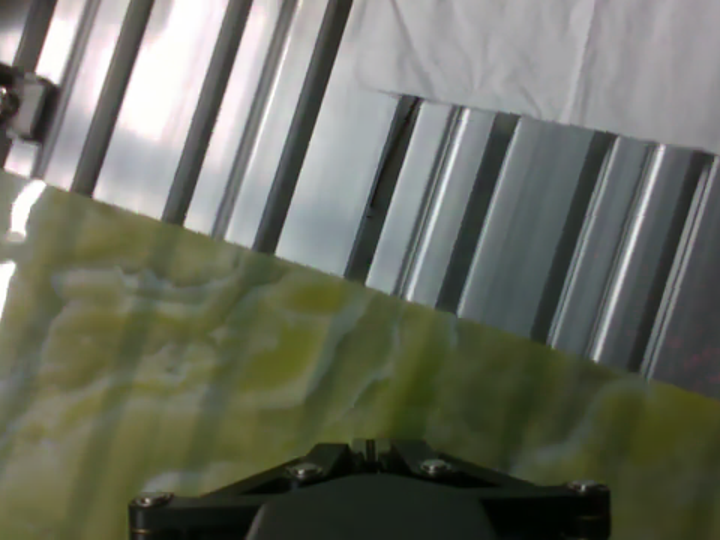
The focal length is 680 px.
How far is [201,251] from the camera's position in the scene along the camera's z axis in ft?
0.934

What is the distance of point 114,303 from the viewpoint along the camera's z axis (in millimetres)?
286

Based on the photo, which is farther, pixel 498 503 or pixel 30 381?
pixel 30 381

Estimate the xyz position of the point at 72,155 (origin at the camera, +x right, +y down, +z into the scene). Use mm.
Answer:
(-121, -48, 290)

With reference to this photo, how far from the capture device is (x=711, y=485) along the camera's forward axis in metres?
0.268

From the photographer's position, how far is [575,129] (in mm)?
275

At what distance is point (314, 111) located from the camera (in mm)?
283

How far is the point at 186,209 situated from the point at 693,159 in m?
0.209

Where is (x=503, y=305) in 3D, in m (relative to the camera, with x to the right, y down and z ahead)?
(0.059, 0.015, 0.277)

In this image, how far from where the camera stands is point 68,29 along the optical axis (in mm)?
291

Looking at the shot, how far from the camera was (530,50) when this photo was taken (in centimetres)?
27.6

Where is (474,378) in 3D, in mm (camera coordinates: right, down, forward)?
(47, 44, 276)

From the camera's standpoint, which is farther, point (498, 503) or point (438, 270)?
point (438, 270)

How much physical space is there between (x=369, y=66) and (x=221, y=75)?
63 mm

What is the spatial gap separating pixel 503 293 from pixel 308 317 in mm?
81

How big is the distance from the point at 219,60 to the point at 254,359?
0.126 meters

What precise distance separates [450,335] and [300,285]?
6.5 cm

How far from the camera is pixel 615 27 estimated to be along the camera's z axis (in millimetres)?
273

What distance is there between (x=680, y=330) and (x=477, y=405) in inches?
3.45

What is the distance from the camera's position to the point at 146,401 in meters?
0.284

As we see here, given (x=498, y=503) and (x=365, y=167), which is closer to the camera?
(x=498, y=503)
